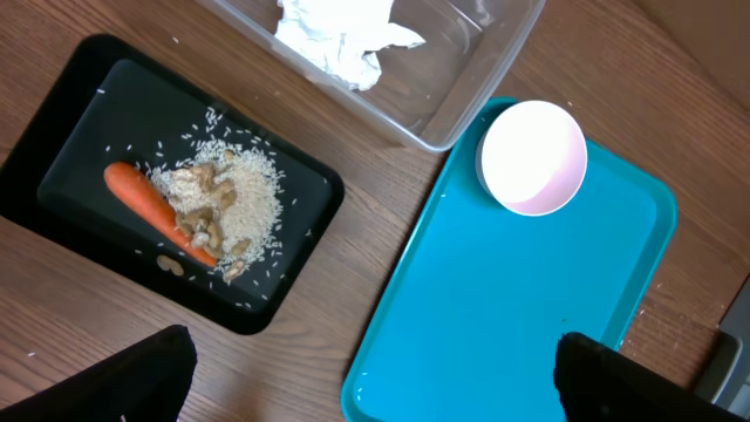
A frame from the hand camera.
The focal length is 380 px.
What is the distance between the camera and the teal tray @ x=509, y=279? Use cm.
about 45.5 cm
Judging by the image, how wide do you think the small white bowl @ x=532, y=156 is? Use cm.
about 11.5 cm
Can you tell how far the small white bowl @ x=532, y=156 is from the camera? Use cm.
about 43.2 cm
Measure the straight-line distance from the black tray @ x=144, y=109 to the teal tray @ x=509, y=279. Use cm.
about 43.7 cm
